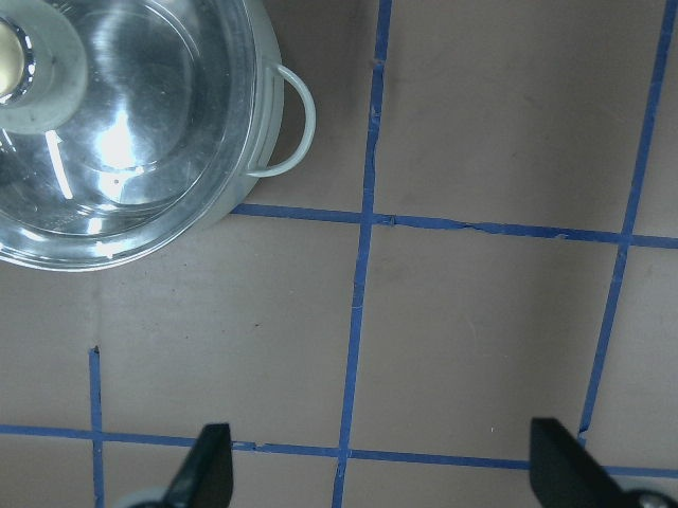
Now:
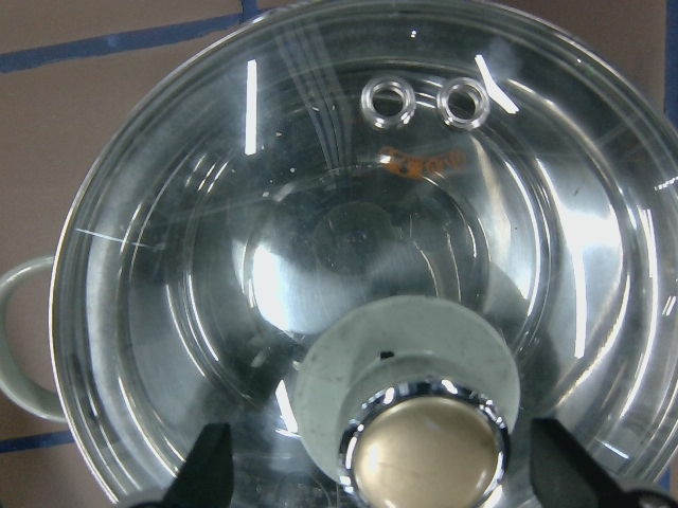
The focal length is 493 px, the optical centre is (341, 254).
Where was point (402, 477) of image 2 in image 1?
out of view
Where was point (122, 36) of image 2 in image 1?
out of view
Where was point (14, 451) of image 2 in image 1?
out of view
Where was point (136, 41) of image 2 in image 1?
out of view
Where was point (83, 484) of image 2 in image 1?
out of view
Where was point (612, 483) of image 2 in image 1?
on the gripper
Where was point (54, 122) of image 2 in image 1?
out of view
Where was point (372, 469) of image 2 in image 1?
out of view
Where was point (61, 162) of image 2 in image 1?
out of view
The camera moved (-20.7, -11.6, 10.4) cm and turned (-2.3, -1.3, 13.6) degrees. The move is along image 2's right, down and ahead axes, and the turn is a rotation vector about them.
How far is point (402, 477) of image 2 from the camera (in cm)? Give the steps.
Same point in image 1: out of view, so can't triangulate
Estimated depth ≈ 12.5 cm
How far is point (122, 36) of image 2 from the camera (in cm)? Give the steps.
Same point in image 1: out of view, so can't triangulate
Estimated depth ≈ 27.1 cm
